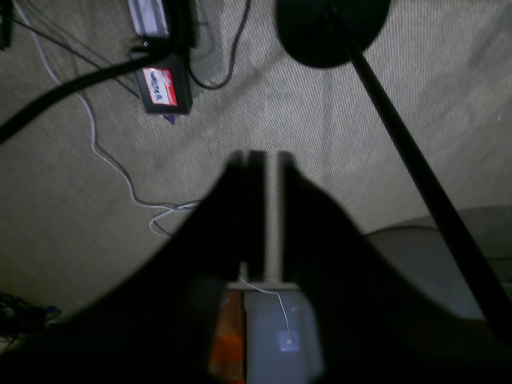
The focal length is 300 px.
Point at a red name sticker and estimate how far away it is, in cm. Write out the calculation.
Location: (157, 75)
Opposite edges: (156, 68), (164, 104)
Span in pixels = √((164 − 156)² + (104 − 68)²) = 37 px
Physical span ≈ 7.2 cm
Distance = focal length × physical span / span in pixels = 300 × 7.2 / 37 = 58.4 cm
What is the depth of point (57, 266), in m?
1.257
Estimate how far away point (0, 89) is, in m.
0.677
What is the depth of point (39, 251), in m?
1.177
